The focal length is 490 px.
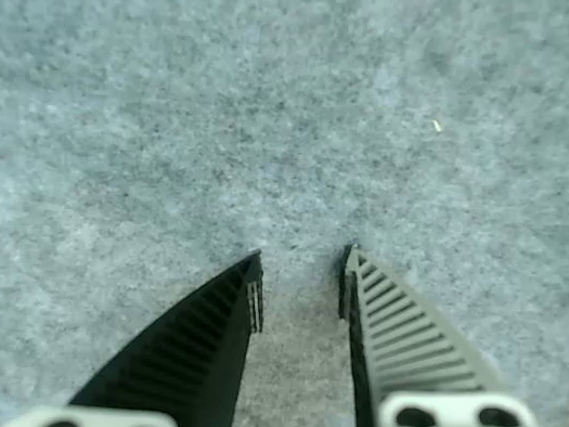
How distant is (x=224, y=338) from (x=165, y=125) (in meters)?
0.046

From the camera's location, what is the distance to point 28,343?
0.458 ft

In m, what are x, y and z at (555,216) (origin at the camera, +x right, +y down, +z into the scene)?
(0.062, 0.001, 0.112)

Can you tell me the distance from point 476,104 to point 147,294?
91 millimetres

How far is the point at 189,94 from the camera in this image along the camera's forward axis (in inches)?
3.95

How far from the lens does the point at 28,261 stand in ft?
0.409

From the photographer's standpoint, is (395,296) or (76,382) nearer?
(395,296)

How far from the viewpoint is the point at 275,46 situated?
0.095 m

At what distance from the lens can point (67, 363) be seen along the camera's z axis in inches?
5.62

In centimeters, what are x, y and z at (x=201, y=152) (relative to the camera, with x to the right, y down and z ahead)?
(-1.8, -1.3, 10.7)

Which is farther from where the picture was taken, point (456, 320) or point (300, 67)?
point (456, 320)

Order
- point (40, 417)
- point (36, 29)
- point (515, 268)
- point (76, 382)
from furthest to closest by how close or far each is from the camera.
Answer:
point (76, 382)
point (515, 268)
point (36, 29)
point (40, 417)

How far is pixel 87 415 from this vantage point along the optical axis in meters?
0.075

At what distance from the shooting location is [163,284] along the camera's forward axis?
0.126 m

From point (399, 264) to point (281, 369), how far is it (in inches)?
1.86

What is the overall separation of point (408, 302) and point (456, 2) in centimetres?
5.8

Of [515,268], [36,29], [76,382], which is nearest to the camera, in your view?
[36,29]

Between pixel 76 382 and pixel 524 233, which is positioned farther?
pixel 76 382

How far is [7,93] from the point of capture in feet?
0.335

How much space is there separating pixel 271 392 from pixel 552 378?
0.079 m

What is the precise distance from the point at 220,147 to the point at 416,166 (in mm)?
43

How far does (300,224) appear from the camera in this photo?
4.56 inches

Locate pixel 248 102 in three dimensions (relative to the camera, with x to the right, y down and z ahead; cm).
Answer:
(-0.7, -2.3, 10.1)
